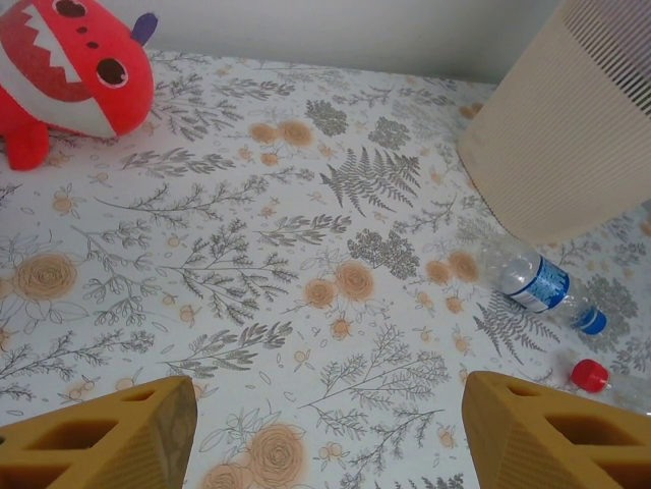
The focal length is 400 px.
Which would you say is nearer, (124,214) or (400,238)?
(124,214)

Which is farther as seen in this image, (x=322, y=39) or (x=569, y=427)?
(x=322, y=39)

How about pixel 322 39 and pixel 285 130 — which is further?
pixel 322 39

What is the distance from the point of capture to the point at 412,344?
0.387 meters

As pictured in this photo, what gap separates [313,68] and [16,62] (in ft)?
1.155

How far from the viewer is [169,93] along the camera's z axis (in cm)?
43.6

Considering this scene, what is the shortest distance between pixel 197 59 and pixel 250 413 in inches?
15.87

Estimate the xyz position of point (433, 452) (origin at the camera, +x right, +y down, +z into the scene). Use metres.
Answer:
(0.097, 0.178, 0.341)

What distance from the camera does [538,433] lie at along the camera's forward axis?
6.3cm

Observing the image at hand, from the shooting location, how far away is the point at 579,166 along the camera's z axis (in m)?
0.420

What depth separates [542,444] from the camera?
0.061m

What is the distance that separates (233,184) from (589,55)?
1.226 ft

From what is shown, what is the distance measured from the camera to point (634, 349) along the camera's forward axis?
0.499m

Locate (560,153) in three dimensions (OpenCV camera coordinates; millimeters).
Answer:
(260, -99, 431)

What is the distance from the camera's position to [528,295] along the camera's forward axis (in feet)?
1.412

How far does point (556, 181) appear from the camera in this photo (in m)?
0.445

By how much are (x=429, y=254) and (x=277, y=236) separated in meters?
0.179
